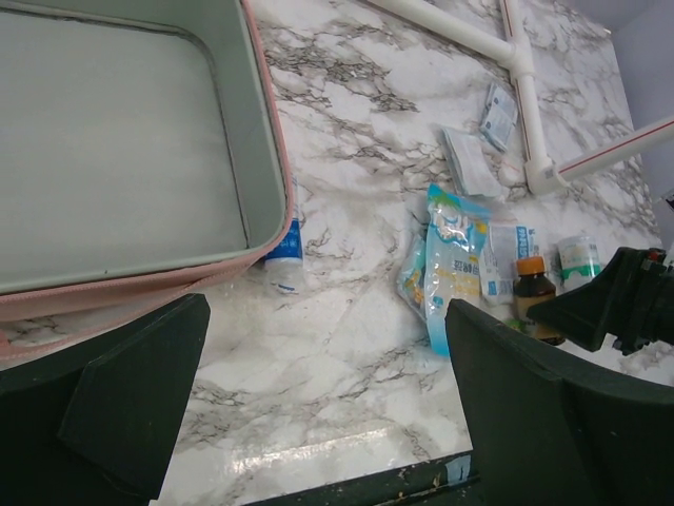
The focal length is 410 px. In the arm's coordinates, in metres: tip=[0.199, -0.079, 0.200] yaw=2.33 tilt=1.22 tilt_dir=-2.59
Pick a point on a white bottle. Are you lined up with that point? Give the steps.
White bottle: at (284, 264)
Spot straight below the gripper: (207, 347)
Offset right in the image ≈ 0.047 m
Offset up in the image ≈ 0.064 m
Image right, in the arm's axes = (cos(yaw), sin(yaw)) = (cos(2.33), sin(2.33)) = (-0.688, 0.725)
Image up, in the arm's axes = (-sin(yaw), cos(yaw)) = (-0.725, -0.688)
Move = offset right × image right + offset up × image up = 0.047 × (-0.688, 0.725) + 0.064 × (-0.725, -0.688) = (-0.079, -0.010) m
Goal = tip + move = (0.199, -0.079) + (-0.079, -0.010) = (0.120, -0.089) m
Distance to move = √((-0.079)² + (-0.010)²) = 0.080 m
Lined up (within 0.02 m)? 0.080 ≥ 0.02, so no
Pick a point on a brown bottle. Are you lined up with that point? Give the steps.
Brown bottle: at (534, 289)
Spot straight below the gripper: (207, 347)
Offset right in the image ≈ 0.338 m
Offset up in the image ≈ 0.074 m
Image right, in the arm's axes = (cos(yaw), sin(yaw)) = (cos(2.33), sin(2.33)) = (-0.688, 0.725)
Image up, in the arm's axes = (-sin(yaw), cos(yaw)) = (-0.725, -0.688)
Move = offset right × image right + offset up × image up = 0.338 × (-0.688, 0.725) + 0.074 × (-0.725, -0.688) = (-0.286, 0.194) m
Goal = tip + move = (0.199, -0.079) + (-0.286, 0.194) = (-0.087, 0.115) m
Distance to move = √((-0.286)² + 0.194²) = 0.346 m
Lined up (within 0.02 m)? 0.346 ≥ 0.02, so no
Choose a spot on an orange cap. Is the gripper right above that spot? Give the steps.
Orange cap: at (528, 266)
Spot straight below the gripper: (207, 347)
Offset right in the image ≈ 0.333 m
Offset up in the image ≈ 0.100 m
Image right, in the arm's axes = (cos(yaw), sin(yaw)) = (cos(2.33), sin(2.33)) = (-0.688, 0.725)
Image up, in the arm's axes = (-sin(yaw), cos(yaw)) = (-0.725, -0.688)
Move = offset right × image right + offset up × image up = 0.333 × (-0.688, 0.725) + 0.100 × (-0.725, -0.688) = (-0.302, 0.173) m
Goal = tip + move = (0.199, -0.079) + (-0.302, 0.173) = (-0.103, 0.094) m
Distance to move = √((-0.302)² + 0.173²) = 0.348 m
Lined up (within 0.02 m)? 0.348 ≥ 0.02, so no
